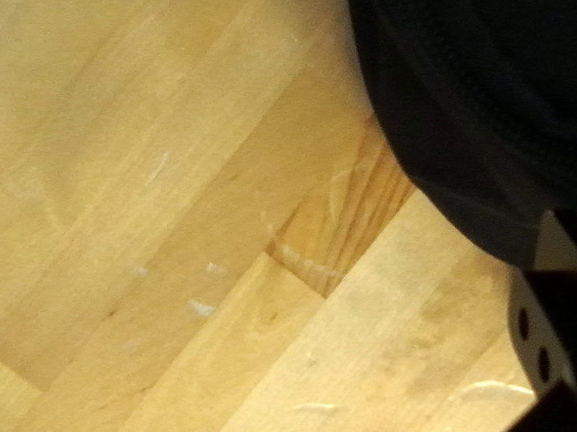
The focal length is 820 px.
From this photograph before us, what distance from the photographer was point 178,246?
0.27 m

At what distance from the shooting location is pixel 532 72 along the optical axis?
7.19 inches

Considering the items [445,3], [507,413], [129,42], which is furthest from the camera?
[507,413]

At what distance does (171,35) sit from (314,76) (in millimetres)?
48

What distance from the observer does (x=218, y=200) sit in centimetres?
27.2

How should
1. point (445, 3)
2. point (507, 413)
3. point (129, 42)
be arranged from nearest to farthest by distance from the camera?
1. point (445, 3)
2. point (129, 42)
3. point (507, 413)

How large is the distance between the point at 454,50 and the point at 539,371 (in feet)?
0.25

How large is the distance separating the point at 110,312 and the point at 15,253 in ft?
0.12

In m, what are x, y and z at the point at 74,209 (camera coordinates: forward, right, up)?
(0.268, -0.071, 0.002)

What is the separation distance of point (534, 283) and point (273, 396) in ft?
0.51

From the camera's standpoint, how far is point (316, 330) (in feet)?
0.92

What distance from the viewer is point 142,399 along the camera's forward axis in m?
0.28

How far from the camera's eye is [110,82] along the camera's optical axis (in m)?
0.26

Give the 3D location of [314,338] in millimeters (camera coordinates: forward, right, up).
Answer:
(281, 9, -42)

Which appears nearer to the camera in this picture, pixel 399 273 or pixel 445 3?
pixel 445 3

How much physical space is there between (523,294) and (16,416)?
194 mm

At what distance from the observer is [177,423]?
281mm

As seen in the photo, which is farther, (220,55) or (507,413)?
(507,413)

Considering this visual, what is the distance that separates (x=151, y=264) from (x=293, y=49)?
8.5 centimetres

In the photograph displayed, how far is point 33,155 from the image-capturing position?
0.27m

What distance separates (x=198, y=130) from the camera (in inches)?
10.55

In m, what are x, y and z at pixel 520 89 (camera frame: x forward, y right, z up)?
(0.179, 0.050, 0.027)
